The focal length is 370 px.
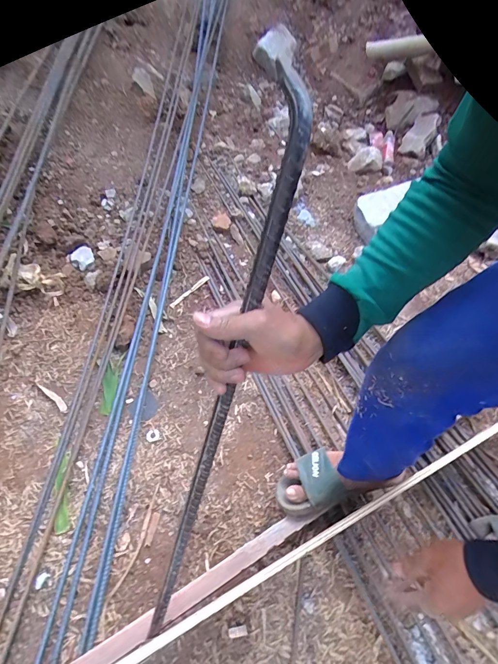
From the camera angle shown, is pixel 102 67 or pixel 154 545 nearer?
pixel 154 545

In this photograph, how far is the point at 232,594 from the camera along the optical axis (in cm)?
52.6

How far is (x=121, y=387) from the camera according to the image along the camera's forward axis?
969 mm

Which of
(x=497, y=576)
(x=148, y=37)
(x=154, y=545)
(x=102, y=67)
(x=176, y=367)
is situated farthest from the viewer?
(x=148, y=37)

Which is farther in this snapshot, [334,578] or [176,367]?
[176,367]

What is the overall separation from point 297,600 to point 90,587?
1.369 feet

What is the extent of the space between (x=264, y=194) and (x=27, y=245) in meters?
0.872

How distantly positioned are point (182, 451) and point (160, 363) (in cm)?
26.5

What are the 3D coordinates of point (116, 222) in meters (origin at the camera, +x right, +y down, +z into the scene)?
(-0.468, -0.389, 1.307)

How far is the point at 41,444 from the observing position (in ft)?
2.944

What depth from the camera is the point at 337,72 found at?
174.8cm

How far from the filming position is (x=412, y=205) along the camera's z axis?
1.269ft

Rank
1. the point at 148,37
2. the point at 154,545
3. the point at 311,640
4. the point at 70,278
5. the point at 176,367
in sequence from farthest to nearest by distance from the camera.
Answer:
the point at 148,37, the point at 70,278, the point at 176,367, the point at 154,545, the point at 311,640

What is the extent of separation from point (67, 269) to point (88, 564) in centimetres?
87.0

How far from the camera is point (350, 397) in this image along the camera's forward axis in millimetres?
1024

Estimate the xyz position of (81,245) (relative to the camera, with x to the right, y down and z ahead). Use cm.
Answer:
(-56.2, -29.2, 123.8)

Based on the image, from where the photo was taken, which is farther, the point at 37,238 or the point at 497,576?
the point at 37,238

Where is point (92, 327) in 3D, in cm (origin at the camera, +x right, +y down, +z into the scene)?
(-47.5, -1.4, 111.8)

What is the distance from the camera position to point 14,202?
1223mm

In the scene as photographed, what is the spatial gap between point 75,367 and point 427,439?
35.38 inches

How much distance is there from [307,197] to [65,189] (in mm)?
903

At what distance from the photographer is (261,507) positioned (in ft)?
2.726

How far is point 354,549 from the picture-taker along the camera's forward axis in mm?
785
